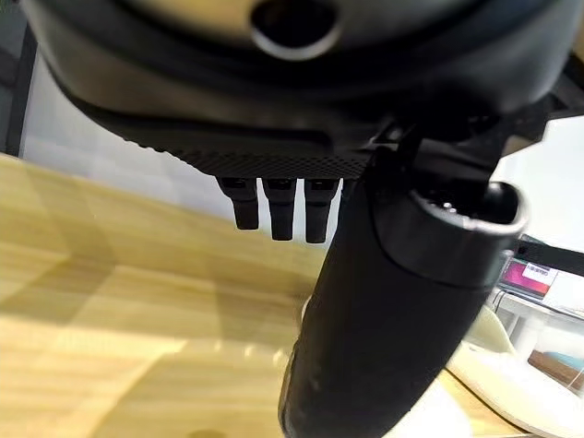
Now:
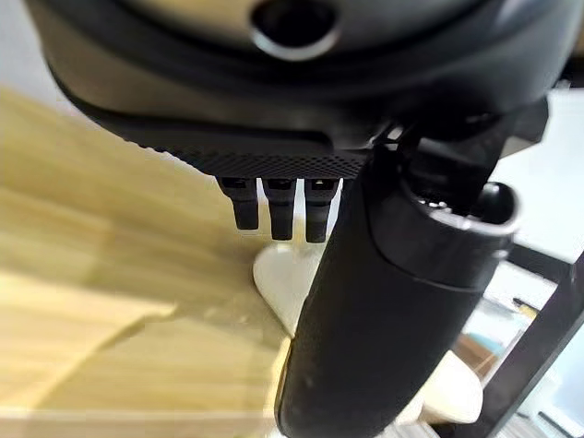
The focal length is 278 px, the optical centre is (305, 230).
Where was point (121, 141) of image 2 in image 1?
[223, 218]
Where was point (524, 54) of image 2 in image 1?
on the gripper
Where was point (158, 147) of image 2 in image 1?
on the gripper
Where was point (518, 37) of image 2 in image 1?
on the gripper
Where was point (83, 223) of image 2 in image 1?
[201, 290]
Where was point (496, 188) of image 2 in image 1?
on the gripper
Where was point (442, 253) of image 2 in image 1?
on the gripper
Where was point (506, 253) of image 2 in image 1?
on the gripper
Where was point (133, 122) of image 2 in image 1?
on the gripper
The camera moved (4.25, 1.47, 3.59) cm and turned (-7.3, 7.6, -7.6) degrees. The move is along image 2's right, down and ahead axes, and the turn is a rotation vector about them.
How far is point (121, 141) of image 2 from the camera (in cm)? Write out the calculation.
In image 1: (223, 218)
Lens distortion: small
Corrected for the turn = (223, 218) rotated by (7.3, -7.6, 7.6) degrees = (184, 167)
Shift in x = 184 − 121 = 63 px
Pixels from centre = 184 − 305 = -121 px
Depth = (focal length × move right − pixels from centre × move ahead) / shift = (278 × 4.25 − (-121) × 3.59) / 63 = (1181.5 − (-434.39)) / 63 = 1615.89 / 63 = 25.6 cm
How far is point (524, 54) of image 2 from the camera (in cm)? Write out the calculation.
In image 1: it moves with the camera, so can't triangulate
Estimated depth ≈ 4.1 cm
